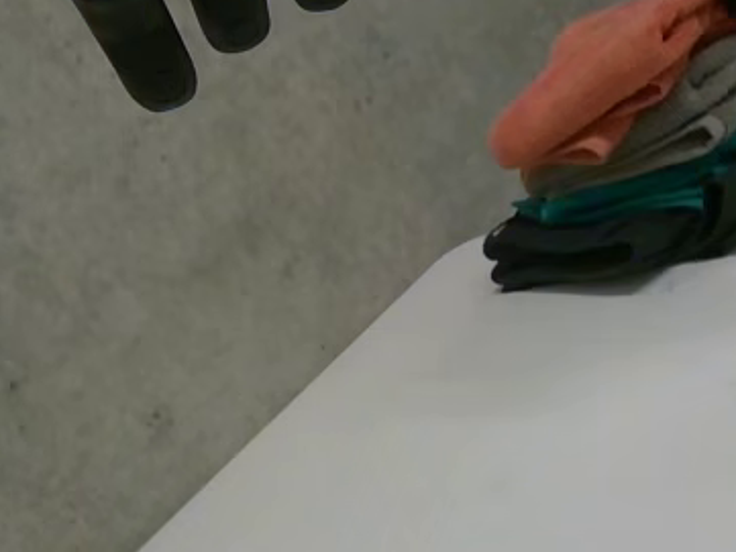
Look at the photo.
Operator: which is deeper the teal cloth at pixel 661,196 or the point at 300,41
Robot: the point at 300,41
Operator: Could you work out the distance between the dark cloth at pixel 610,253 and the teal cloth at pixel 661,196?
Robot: 6 cm
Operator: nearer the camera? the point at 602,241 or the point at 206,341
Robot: the point at 602,241
